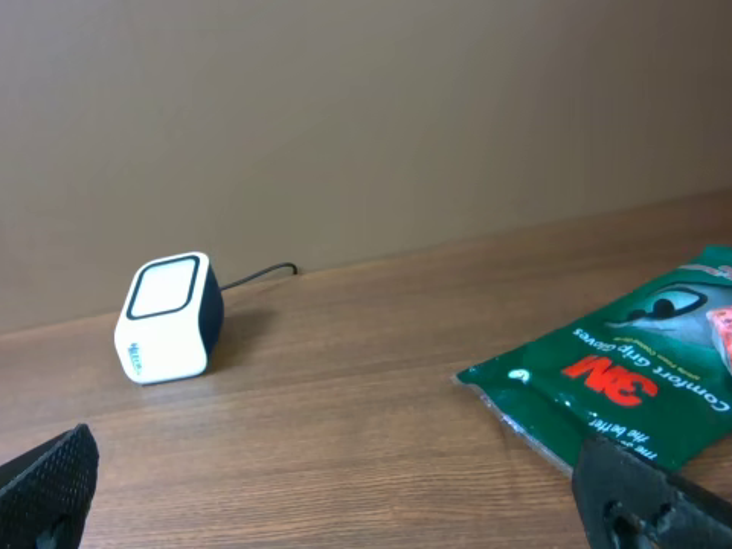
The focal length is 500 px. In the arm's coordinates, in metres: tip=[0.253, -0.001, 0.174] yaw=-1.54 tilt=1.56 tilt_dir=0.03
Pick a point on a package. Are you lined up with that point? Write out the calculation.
Package: at (622, 378)
Going straight down, the gripper lands: below the picture
Gap right in the picture ≈ 0.155 m
Gap up in the picture ≈ 0.194 m
Picture right, in the arm's axes = (cos(yaw), sin(yaw)) = (cos(-1.54), sin(-1.54)) = (0.031, -1.000)
Picture up, in the arm's axes = (-sin(yaw), cos(yaw)) = (1.000, 0.031)
Move = gap right × picture right + gap up × picture up = 0.155 × (0.031, -1.000) + 0.194 × (1.000, 0.031) = (0.199, -0.149) m
Goal = tip + move = (0.253, -0.001) + (0.199, -0.149) = (0.452, -0.150) m
Length of the move = √(0.199² + (-0.149)²) = 0.249 m
Lined up (within 0.02 m)? 0.249 ≥ 0.02, so no
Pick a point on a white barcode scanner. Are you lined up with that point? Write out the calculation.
White barcode scanner: at (168, 325)
Going straight down, the gripper lands: below the picture
Gap right in the picture ≈ -0.197 m
Gap up in the picture ≈ 0.335 m
Picture right, in the arm's axes = (cos(yaw), sin(yaw)) = (cos(-1.54), sin(-1.54)) = (0.031, -1.000)
Picture up, in the arm's axes = (-sin(yaw), cos(yaw)) = (1.000, 0.031)
Move = gap right × picture right + gap up × picture up = -0.197 × (0.031, -1.000) + 0.335 × (1.000, 0.031) = (0.329, 0.207) m
Goal = tip + move = (0.253, -0.001) + (0.329, 0.207) = (0.582, 0.206) m
Length of the move = √(0.329² + 0.207²) = 0.389 m
Lined up (within 0.02 m)? 0.389 ≥ 0.02, so no
